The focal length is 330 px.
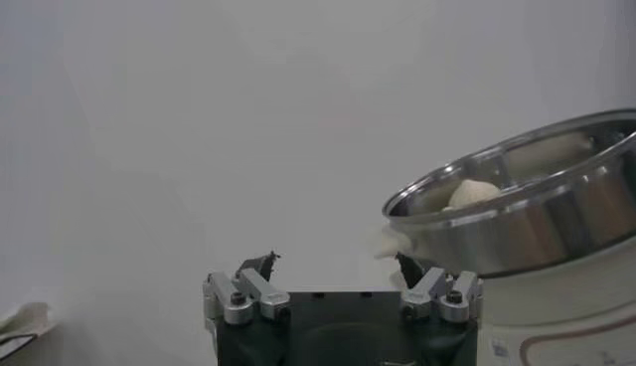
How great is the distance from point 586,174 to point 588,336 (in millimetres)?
145

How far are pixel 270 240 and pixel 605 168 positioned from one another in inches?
21.21

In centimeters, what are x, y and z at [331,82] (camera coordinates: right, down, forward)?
(2.4, -20.9, 66.8)

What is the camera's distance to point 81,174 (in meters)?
0.609

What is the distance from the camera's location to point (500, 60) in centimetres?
71.5

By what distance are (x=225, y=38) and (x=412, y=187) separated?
1.489 ft

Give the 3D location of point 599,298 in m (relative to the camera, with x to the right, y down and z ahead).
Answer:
(0.238, 0.097, 0.275)

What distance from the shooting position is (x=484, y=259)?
297 mm

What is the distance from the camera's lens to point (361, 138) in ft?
2.236

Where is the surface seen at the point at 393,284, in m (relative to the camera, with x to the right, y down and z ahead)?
(0.157, 0.214, 0.697)

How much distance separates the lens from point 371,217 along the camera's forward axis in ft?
2.274

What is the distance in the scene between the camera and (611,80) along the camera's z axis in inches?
29.59

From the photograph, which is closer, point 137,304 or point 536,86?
point 137,304

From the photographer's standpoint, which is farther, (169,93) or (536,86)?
(536,86)

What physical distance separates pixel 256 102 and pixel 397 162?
0.316m

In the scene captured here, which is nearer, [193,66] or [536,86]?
[193,66]

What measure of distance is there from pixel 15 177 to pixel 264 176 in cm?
45.3

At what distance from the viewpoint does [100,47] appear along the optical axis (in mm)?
599

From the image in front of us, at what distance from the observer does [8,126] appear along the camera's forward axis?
1.924 feet

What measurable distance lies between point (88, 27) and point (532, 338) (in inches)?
31.99

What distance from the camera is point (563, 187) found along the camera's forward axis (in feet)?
0.866
